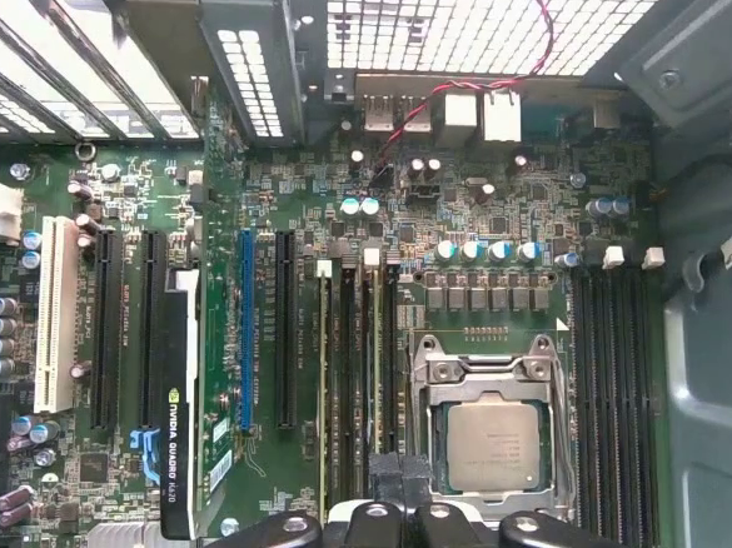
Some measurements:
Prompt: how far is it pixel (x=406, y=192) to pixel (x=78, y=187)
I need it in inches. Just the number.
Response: 5.9

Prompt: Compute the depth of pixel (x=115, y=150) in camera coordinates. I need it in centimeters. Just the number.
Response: 23.8

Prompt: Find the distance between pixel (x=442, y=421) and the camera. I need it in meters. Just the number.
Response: 0.230

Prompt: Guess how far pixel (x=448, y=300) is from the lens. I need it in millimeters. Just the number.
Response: 234

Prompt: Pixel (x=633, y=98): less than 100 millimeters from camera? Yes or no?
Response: no

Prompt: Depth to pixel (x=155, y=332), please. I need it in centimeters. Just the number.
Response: 22.5

